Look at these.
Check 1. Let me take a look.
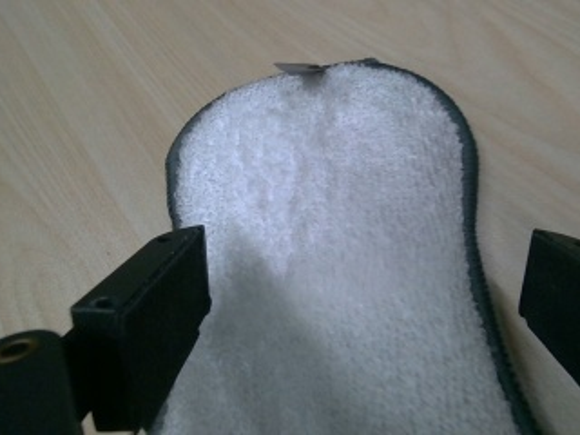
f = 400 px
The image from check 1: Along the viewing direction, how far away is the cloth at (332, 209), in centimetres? 12.3
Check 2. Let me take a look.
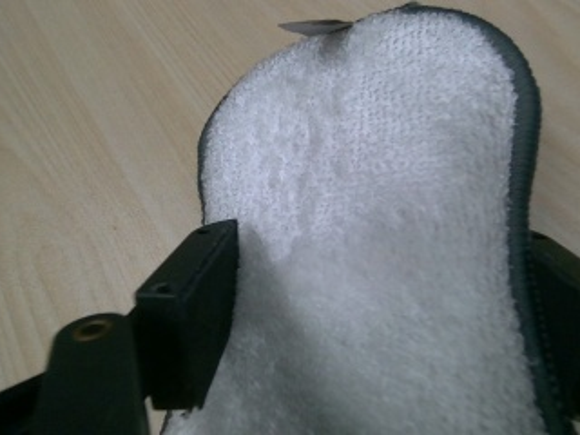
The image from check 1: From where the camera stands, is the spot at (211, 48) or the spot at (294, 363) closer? spot at (294, 363)
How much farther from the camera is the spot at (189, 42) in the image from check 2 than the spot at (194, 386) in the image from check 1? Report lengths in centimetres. 4.9
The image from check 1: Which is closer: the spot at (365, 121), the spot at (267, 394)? spot at (267, 394)
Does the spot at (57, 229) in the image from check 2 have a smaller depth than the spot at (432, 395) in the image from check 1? no
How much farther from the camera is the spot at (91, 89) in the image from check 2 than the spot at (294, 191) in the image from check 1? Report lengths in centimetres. 3.3
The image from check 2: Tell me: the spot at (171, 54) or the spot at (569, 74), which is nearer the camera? spot at (569, 74)
